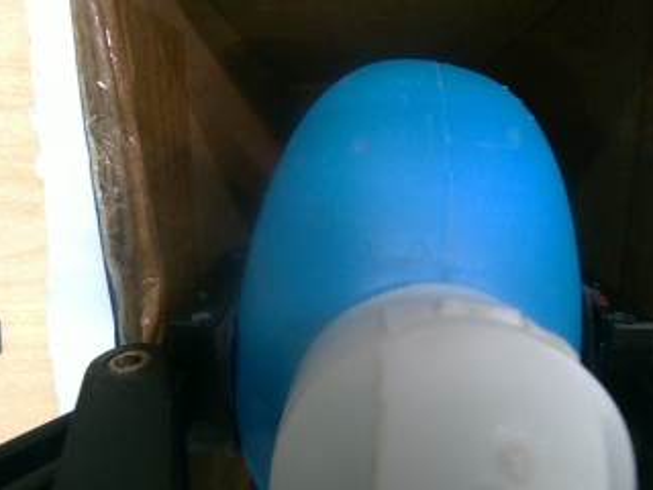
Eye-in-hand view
Between the point at (98, 335) and the point at (631, 339), what's closest to the camera? Answer: The point at (631, 339) is in front.
Is the point at (33, 56) further back in the scene than the point at (49, 407)? Yes or no? Answer: no
The point at (7, 231) is how far from the camera? Answer: Roughly 26.3 centimetres from the viewpoint.
What depth would a depth sensor at the camera report for the point at (98, 327)? Answer: About 25.7 centimetres.
Could you tell me how far apart the point at (49, 407) and the point at (98, 335) really are? Answer: Just about 6.7 centimetres.
how far away is the point at (49, 297) from the camera in this shot Answer: Roughly 26.0 centimetres.
